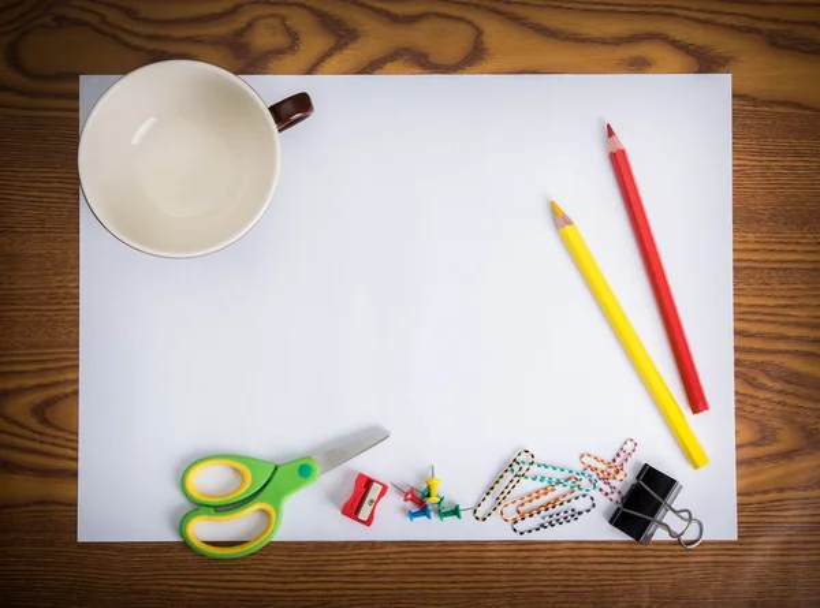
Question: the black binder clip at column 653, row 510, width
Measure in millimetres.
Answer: ~34 mm.

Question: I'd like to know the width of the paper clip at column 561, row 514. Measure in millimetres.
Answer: ~10 mm.

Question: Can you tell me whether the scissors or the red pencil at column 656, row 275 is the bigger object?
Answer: The red pencil.

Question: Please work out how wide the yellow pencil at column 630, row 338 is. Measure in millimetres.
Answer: ~8 mm.

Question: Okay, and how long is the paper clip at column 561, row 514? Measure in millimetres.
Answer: ~41 mm.

